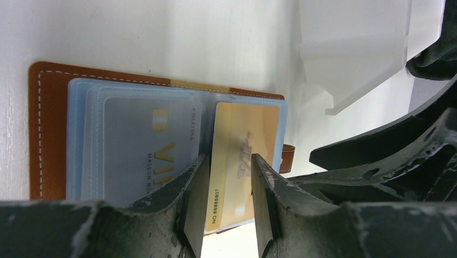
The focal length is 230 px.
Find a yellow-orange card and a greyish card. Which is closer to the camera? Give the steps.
Yellow-orange card: pixel (245, 129), depth ≈ 15.4 cm
Greyish card: pixel (145, 145), depth ≈ 11.5 cm
Compare the depths: 11.5 < 15.4
Answer: greyish card
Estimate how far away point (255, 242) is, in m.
0.208
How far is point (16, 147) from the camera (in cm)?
9.1
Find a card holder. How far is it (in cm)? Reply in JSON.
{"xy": [48, 134], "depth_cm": 9.6}
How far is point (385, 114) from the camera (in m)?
0.412
